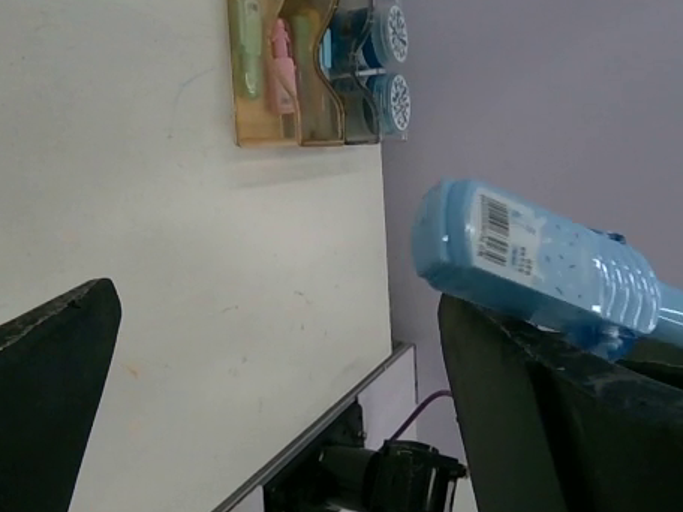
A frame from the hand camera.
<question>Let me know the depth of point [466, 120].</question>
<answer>About 77.3cm.</answer>
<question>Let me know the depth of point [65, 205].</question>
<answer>About 33.7cm.</answer>
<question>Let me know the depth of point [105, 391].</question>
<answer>About 37.1cm.</answer>
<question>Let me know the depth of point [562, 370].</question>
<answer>About 9.0cm.</answer>
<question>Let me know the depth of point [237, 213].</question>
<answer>About 49.2cm.</answer>
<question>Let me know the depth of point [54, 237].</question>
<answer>About 33.1cm.</answer>
